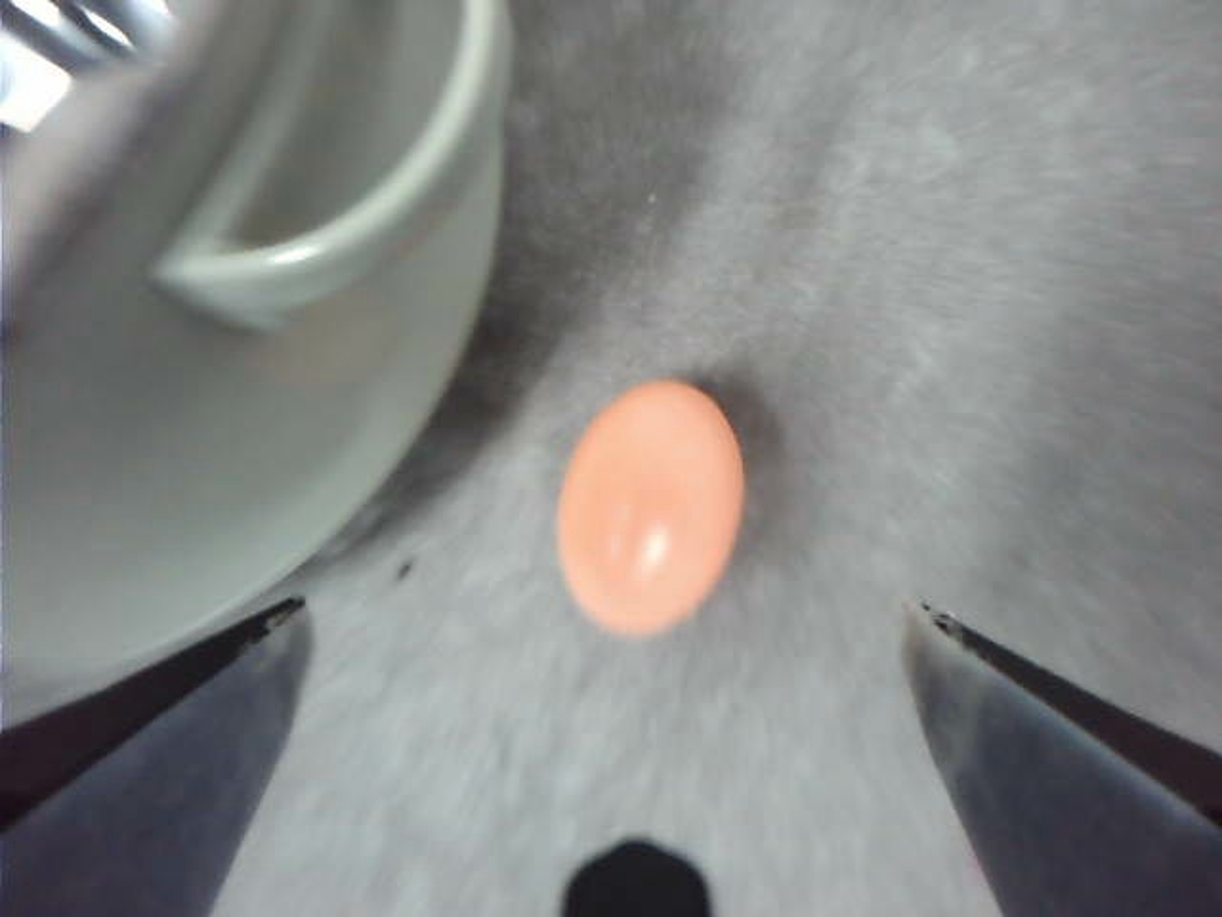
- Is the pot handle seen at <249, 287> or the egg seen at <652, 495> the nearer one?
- the pot handle
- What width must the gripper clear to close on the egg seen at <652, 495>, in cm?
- ~4.1 cm
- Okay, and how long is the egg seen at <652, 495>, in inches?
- ~2.4 in
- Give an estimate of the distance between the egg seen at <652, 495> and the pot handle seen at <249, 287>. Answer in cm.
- ~9.7 cm
